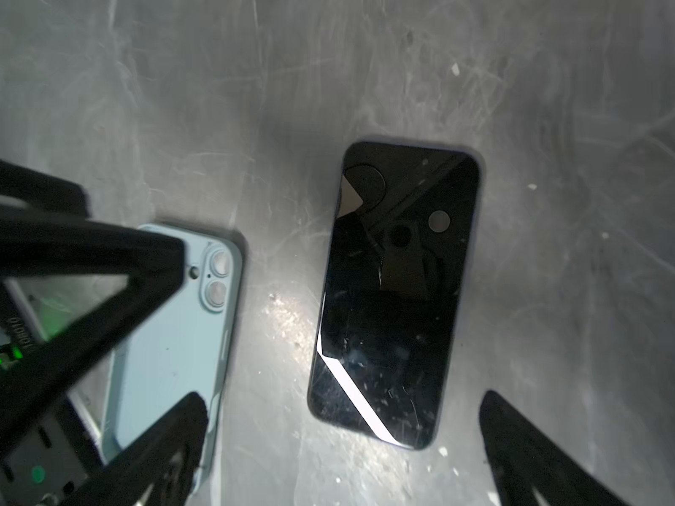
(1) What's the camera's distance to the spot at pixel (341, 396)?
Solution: approximately 16.1 cm
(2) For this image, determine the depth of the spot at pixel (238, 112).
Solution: approximately 16.7 cm
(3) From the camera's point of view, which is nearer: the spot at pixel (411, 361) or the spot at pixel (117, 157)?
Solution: the spot at pixel (411, 361)
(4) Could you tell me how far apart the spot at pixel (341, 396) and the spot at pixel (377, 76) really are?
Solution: approximately 16.7 cm
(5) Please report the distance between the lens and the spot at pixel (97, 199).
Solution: approximately 18.6 cm
